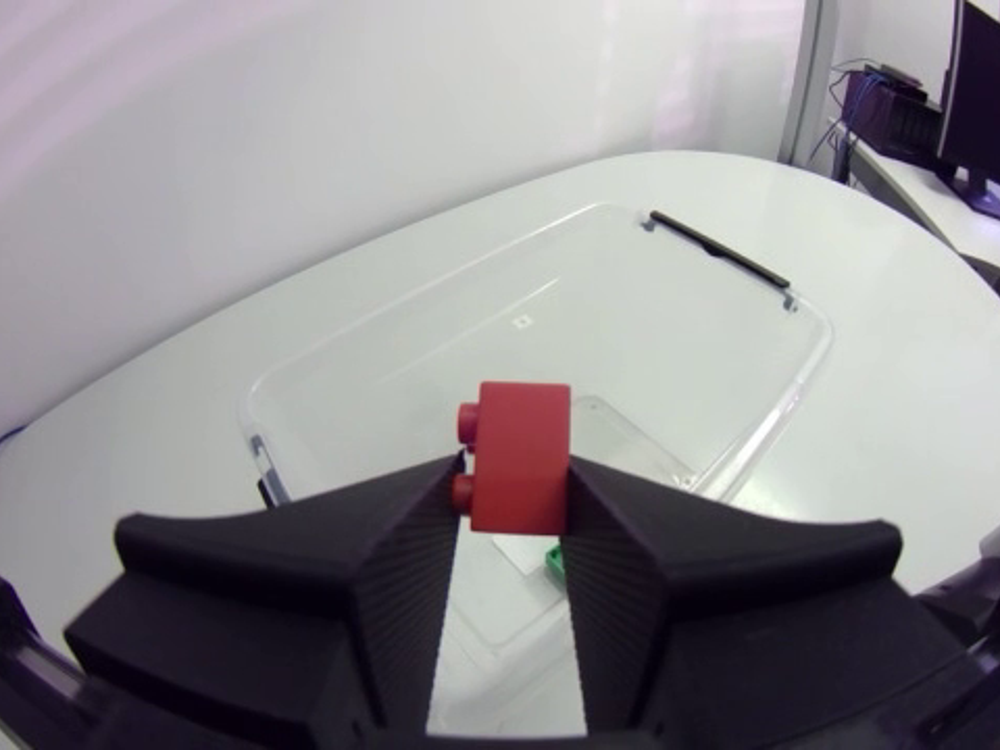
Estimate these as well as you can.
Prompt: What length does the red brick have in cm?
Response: About 3.4 centimetres, I think.

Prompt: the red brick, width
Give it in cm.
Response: It measures about 2.2 centimetres.

